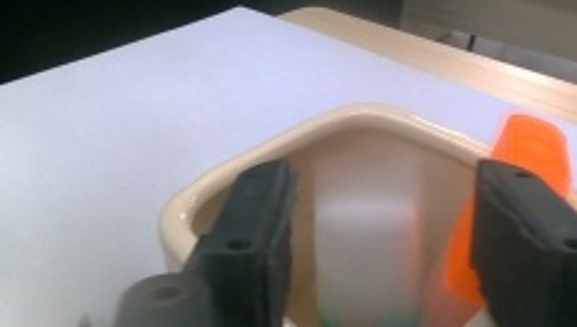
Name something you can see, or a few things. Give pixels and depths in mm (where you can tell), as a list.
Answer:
- orange marker (533, 148): 93 mm
- white marker (368, 233)

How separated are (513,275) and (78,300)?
0.738ft

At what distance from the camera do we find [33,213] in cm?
31.2

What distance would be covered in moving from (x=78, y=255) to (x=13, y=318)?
0.137ft

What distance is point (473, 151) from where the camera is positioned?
13.9 centimetres

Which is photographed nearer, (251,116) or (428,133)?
(428,133)

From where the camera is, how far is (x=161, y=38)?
52.2 centimetres

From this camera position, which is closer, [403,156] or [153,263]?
[403,156]

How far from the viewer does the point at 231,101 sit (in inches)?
15.94

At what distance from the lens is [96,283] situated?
0.860 feet

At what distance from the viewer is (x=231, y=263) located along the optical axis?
7.2 centimetres

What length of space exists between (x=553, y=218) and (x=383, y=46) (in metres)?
0.468

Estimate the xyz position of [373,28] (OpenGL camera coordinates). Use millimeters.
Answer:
(89, 140, -559)

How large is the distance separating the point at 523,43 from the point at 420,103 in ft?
4.152

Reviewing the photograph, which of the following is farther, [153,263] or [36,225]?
[36,225]

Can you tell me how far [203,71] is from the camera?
453 mm

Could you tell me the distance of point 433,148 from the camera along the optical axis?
0.148m

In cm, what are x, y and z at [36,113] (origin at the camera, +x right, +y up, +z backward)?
(-18.3, 3.6, -41.3)
